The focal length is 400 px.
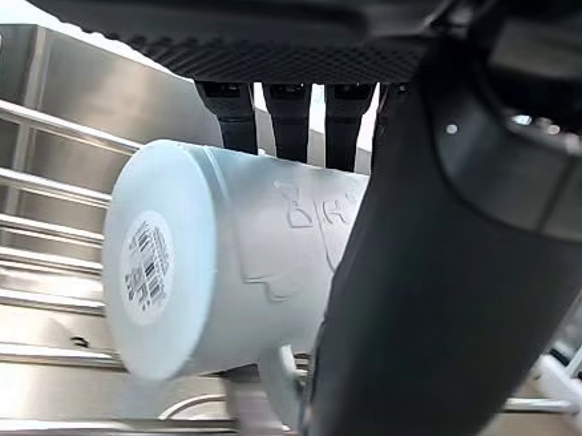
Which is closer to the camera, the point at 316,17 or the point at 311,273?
the point at 316,17

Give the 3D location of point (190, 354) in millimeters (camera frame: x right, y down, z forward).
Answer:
(-22, 30, 92)

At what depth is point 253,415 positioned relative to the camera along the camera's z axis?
105mm

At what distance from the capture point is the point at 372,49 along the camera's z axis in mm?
61

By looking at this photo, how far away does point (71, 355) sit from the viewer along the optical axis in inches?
6.40

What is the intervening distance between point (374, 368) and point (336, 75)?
0.172 ft

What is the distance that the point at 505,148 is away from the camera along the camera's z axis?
0.143 feet

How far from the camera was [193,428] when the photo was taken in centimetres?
11.0

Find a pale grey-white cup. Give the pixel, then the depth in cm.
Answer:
(197,258), 9.3 cm

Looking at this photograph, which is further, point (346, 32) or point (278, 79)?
point (278, 79)

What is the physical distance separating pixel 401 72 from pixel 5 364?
0.169 metres

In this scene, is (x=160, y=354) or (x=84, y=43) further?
(x=84, y=43)

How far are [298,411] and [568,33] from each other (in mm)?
83

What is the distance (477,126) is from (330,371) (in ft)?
0.155

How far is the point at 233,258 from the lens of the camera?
9.0cm

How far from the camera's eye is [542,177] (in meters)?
0.044

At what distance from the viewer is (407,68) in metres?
0.068

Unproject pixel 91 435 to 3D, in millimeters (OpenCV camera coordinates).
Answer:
(-50, 55, 107)
